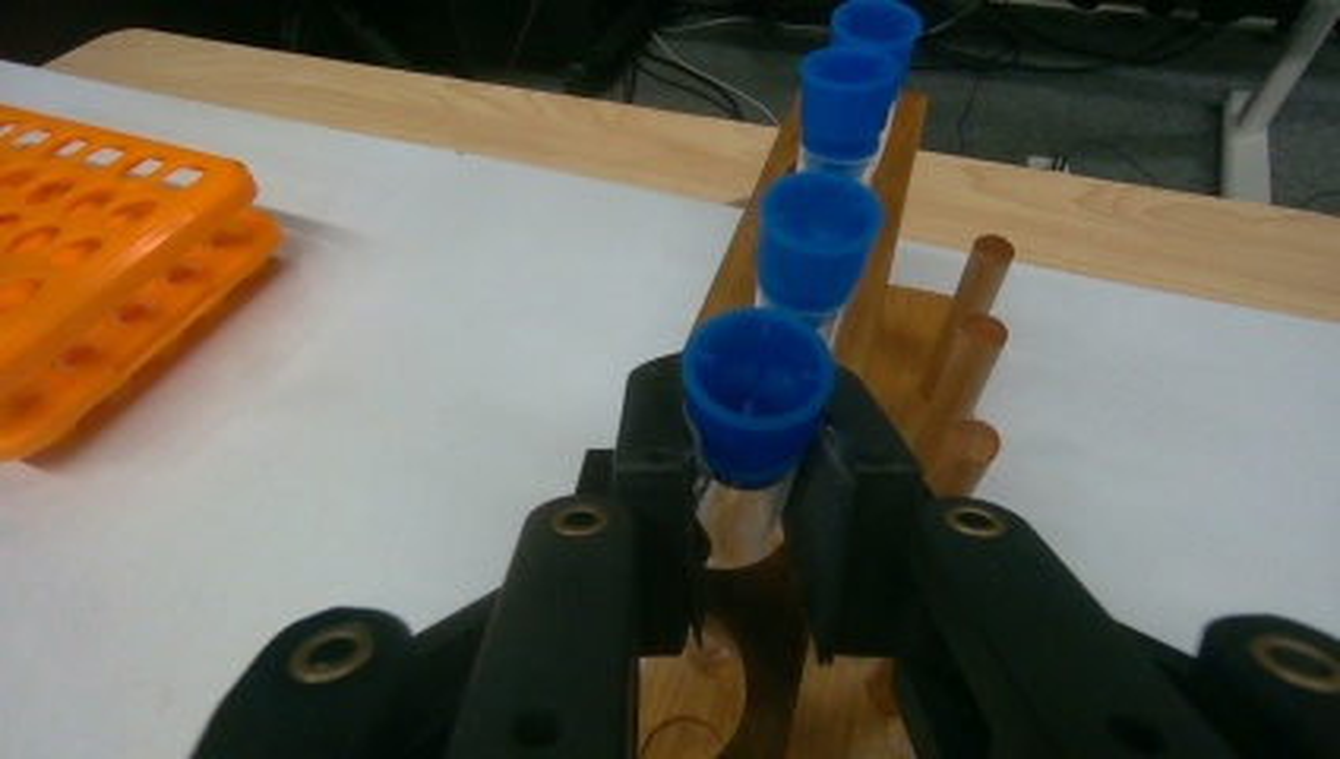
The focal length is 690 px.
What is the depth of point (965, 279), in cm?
16.7
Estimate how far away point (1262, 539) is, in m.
0.18
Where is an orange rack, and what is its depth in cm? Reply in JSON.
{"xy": [137, 235], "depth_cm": 23.2}
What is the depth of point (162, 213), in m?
0.24
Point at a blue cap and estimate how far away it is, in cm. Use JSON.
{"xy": [766, 352], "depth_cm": 8.6}
